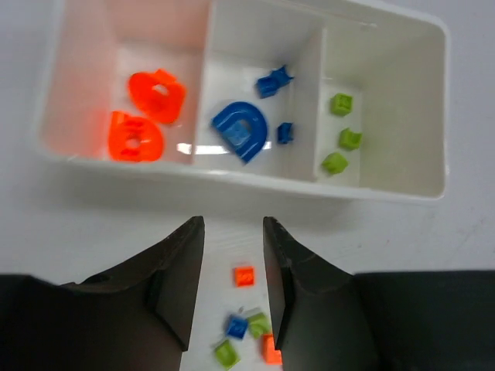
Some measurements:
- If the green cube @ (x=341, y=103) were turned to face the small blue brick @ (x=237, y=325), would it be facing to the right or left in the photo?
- left
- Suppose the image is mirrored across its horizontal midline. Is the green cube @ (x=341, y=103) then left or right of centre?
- right
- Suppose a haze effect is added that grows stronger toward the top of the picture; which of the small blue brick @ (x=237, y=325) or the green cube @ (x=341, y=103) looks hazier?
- the green cube
